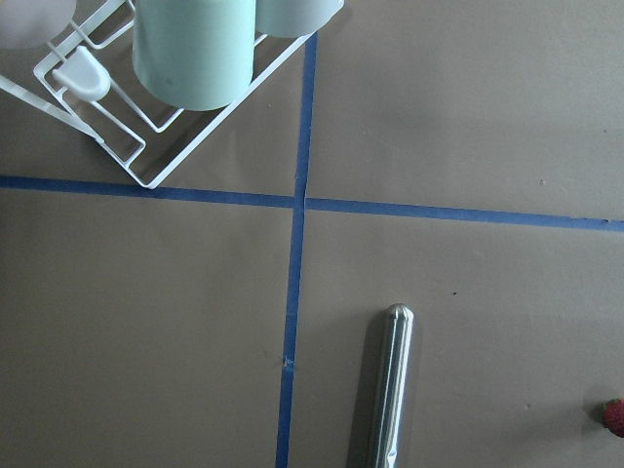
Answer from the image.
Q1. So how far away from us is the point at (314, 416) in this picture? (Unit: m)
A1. 0.374 m.

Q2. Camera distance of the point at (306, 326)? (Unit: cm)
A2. 37.5 cm.

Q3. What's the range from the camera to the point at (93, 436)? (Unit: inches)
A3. 14.4 in.

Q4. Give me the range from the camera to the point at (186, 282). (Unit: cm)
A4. 37.1 cm.

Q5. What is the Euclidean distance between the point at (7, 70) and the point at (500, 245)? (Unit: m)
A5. 0.431 m.

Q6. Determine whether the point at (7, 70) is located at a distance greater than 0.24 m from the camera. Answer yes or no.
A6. Yes.

